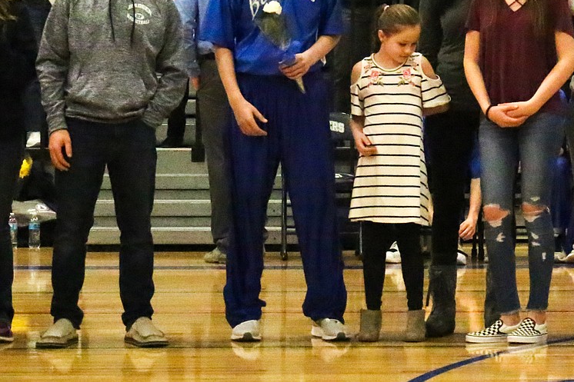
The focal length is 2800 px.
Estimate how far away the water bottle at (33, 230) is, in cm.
1857.8
